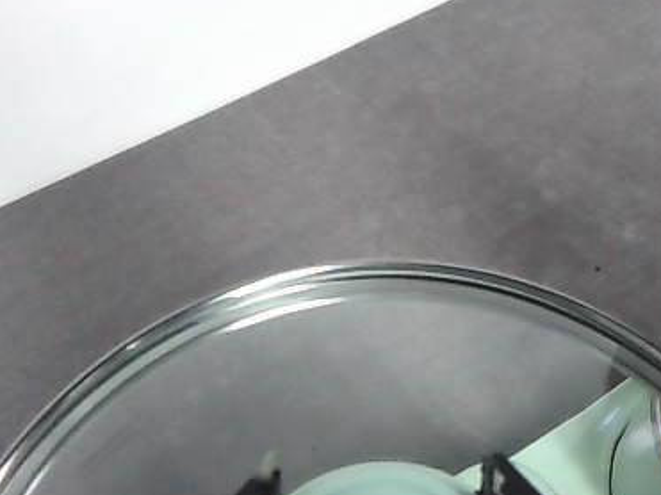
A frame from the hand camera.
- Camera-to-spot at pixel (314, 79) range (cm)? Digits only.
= 67.2
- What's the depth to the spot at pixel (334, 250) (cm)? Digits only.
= 56.0
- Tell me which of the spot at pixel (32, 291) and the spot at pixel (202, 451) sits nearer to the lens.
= spot at pixel (202, 451)
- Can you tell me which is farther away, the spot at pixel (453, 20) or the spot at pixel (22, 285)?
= spot at pixel (453, 20)
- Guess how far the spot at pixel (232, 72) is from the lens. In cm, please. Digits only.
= 64.2
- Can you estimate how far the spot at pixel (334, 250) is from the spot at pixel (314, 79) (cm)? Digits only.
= 18.0
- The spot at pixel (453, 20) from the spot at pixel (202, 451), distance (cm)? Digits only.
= 43.7
